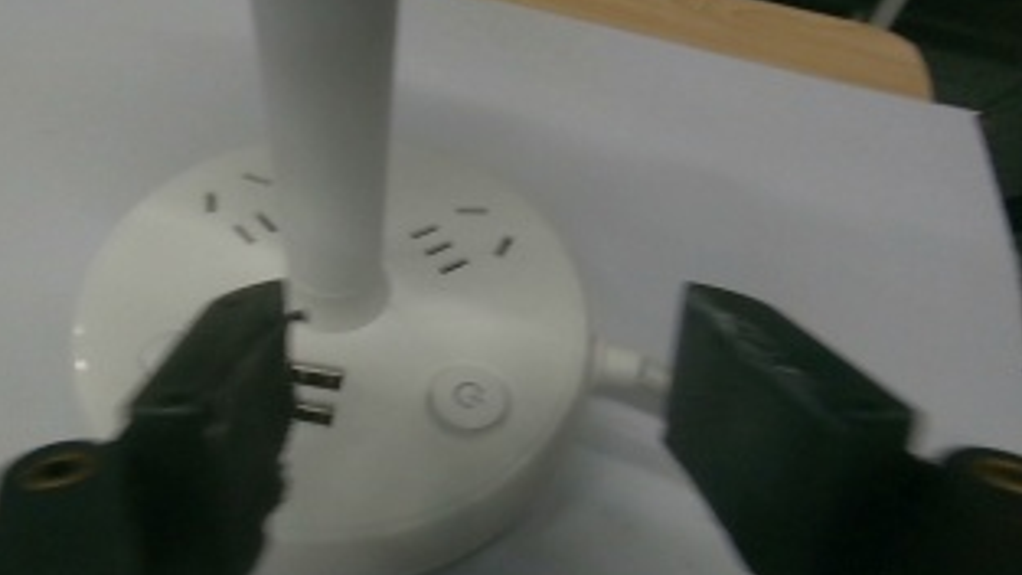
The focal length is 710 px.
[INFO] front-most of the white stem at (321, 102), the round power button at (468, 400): The white stem.
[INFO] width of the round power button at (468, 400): 0.016 meters.
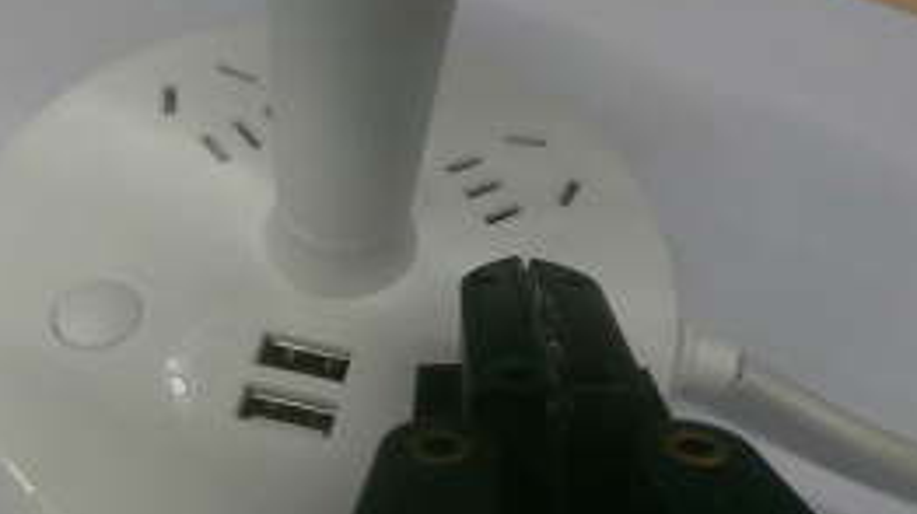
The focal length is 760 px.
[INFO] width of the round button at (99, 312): 0.012 meters.
